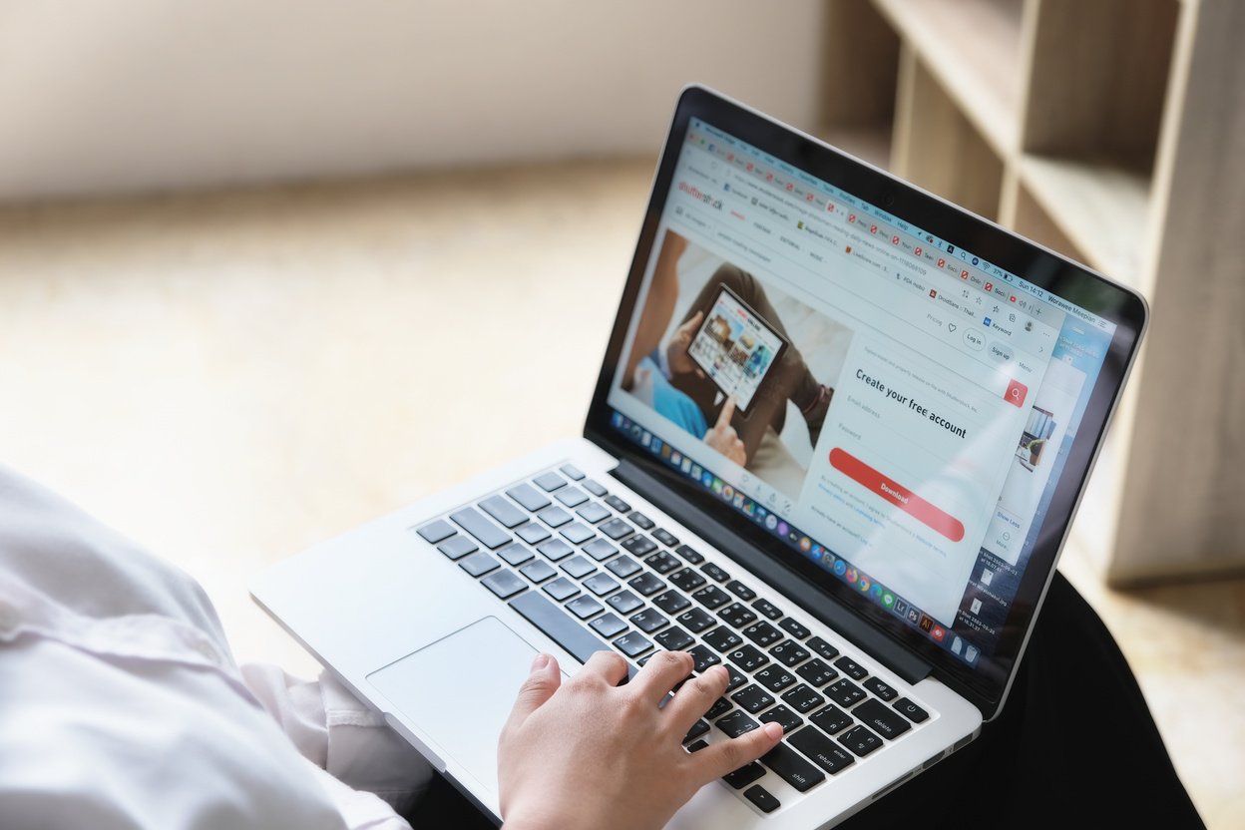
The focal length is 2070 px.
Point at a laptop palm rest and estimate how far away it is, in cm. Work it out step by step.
Pixel: (461, 690)
Edges: (438, 752), (490, 618)
Apparent size = √((490 − 438)² + (752 − 618)²) = 144 px
True size ≈ 7.2 cm
Distance from the camera = focal length × true size ÷ apparent size = 2070 × 7.2 ÷ 144 = 103.5 cm
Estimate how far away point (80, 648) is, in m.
0.814
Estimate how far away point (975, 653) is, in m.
1.014
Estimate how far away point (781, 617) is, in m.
1.065
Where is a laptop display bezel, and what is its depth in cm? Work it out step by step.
Pixel: (958, 234)
Edges: (688, 90), (1047, 583)
Apparent size = √((1047 − 688)² + (583 − 90)²) = 610 px
True size ≈ 29.9 cm
Distance from the camera = focal length × true size ÷ apparent size = 2070 × 29.9 ÷ 610 = 101.5 cm
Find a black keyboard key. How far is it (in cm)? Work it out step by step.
Pixel: (557, 624)
Edges: (517, 597), (594, 652)
Apparent size = √((594 − 517)² + (652 − 597)²) = 95 px
True size ≈ 4.9 cm
Distance from the camera = focal length × true size ÷ apparent size = 2070 × 4.9 ÷ 95 = 106.8 cm
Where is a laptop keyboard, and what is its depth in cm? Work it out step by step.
Pixel: (673, 610)
Edges: (468, 506), (883, 744)
Apparent size = √((883 − 468)² + (744 − 506)²) = 478 px
True size ≈ 24.8 cm
Distance from the camera = focal length × true size ÷ apparent size = 2070 × 24.8 ÷ 478 = 107.4 cm
